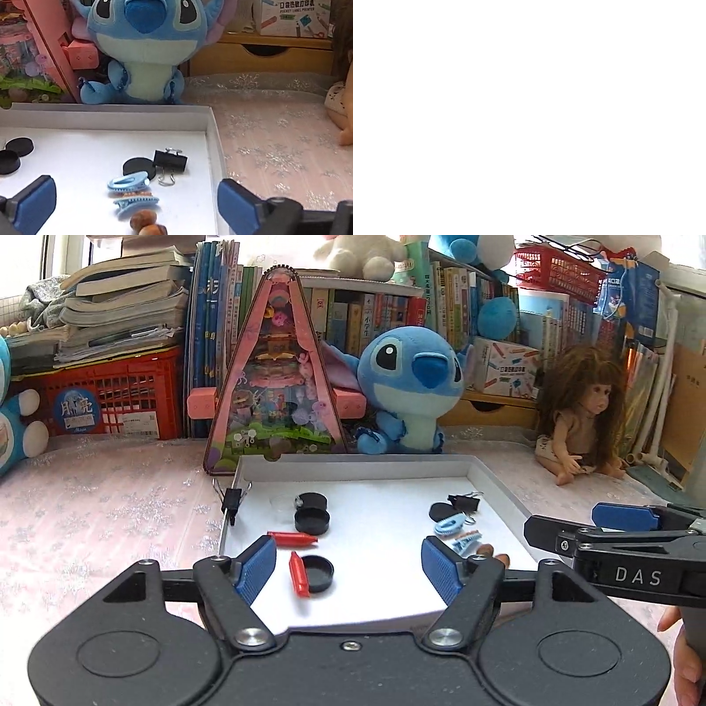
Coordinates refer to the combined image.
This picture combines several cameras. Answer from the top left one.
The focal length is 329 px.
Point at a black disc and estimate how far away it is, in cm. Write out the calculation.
Location: (139, 168)
Edge pixels: (123, 164), (155, 170)
Span in the image = √((155 - 123)² + (170 - 164)²) = 33 px
Physical span ≈ 3.3 cm
Distance from the camera = focal length · physical span / span in the image = 329 · 3.3 / 33 = 32.9 cm
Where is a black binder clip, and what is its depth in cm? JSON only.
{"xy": [169, 161], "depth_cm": 32.2}
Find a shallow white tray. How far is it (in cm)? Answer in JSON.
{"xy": [214, 130], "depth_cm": 34.2}
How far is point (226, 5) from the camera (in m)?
0.434
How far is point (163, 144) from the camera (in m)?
0.368
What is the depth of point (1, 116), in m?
0.411
